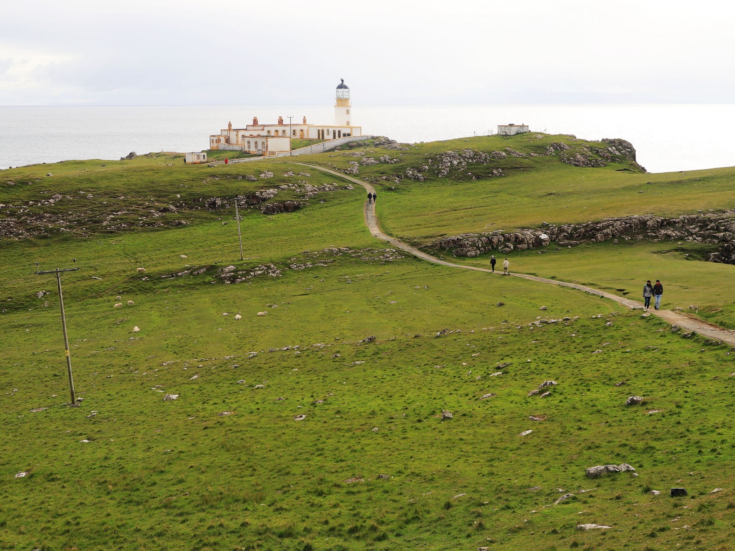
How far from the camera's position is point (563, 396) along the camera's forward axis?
110ft

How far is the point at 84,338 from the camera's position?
6021cm

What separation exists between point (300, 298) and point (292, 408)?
31.4 meters

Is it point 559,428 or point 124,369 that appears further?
point 124,369

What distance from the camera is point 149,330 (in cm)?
6153

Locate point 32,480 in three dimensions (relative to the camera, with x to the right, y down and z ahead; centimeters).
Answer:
(-1585, 971, 3150)

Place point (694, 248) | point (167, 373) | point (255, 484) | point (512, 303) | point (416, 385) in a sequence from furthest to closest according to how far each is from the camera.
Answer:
point (694, 248) → point (512, 303) → point (167, 373) → point (416, 385) → point (255, 484)

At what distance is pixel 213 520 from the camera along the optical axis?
25.4 metres

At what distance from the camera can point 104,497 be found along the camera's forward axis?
28934 mm

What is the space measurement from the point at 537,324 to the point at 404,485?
2435 cm

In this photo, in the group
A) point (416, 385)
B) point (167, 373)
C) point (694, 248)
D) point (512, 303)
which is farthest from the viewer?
point (694, 248)

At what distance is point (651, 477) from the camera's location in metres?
23.4

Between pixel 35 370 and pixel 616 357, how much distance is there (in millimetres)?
42578

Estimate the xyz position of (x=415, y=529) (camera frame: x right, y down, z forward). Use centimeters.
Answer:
(168, 890, 2295)

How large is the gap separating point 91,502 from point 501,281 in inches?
1845

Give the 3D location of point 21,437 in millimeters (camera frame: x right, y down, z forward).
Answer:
(-19432, 9105, 37334)

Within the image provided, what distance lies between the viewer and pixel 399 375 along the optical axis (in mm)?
41248

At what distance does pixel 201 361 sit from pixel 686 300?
37.1 meters

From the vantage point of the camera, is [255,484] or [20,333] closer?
[255,484]

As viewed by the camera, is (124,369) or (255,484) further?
(124,369)

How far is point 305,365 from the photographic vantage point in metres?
46.0

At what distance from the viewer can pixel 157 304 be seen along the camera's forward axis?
70133mm

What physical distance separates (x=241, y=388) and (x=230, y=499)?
1543cm
